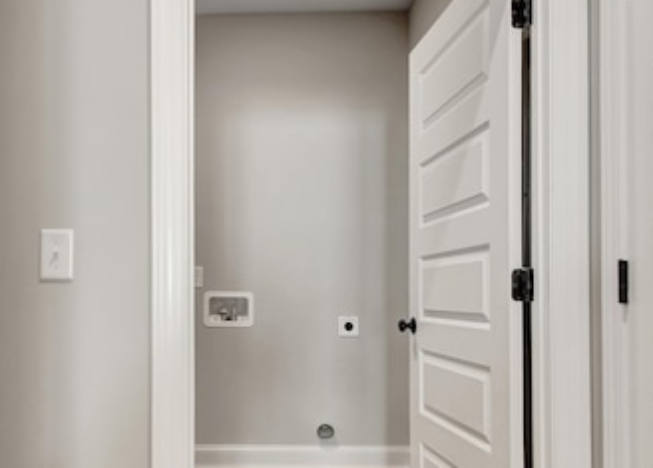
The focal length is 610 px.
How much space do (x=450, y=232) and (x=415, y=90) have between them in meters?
0.68

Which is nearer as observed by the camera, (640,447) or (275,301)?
(640,447)

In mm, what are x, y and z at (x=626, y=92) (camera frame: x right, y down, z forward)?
(663, -308, 1550)

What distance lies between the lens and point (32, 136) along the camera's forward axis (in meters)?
1.46

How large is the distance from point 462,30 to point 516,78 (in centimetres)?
43

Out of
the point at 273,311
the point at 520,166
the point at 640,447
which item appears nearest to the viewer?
the point at 640,447

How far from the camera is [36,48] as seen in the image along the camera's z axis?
1.49m

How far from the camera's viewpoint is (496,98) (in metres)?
1.83

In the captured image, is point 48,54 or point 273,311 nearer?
point 48,54

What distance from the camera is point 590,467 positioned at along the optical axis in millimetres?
1520

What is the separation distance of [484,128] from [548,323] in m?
0.62

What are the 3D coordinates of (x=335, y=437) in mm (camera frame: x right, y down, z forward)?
(42, 1172, 3432)

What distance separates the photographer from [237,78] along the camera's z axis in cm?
361

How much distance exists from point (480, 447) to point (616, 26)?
3.72 ft

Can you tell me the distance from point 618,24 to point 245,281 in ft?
7.65

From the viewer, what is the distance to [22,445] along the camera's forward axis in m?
1.36

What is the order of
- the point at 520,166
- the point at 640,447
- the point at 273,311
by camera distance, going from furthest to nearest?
the point at 273,311 > the point at 520,166 > the point at 640,447

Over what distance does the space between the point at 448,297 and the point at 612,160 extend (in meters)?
0.68

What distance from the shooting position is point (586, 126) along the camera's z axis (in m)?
1.62

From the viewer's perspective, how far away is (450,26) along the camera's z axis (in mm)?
2184

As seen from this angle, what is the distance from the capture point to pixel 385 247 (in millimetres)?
3600

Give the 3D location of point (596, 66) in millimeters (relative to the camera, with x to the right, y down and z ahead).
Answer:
(633, -390, 1642)

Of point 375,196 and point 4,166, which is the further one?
point 375,196
